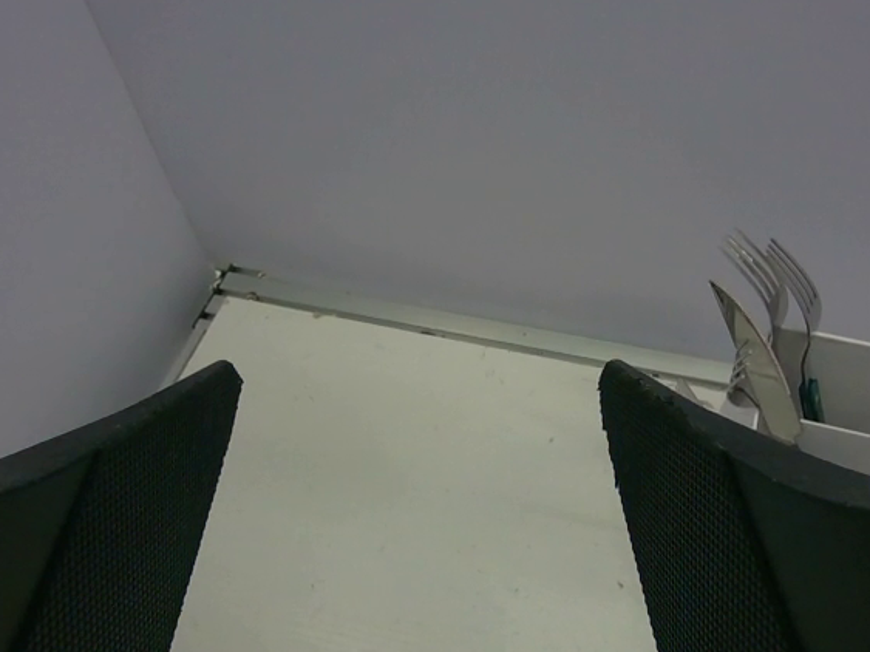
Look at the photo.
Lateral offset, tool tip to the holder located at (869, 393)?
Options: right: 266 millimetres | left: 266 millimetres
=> right: 266 millimetres
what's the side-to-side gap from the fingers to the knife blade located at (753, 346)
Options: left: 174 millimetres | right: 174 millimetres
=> right: 174 millimetres
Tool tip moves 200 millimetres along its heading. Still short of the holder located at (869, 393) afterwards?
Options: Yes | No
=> No
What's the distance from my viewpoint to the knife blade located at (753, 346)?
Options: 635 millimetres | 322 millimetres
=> 322 millimetres
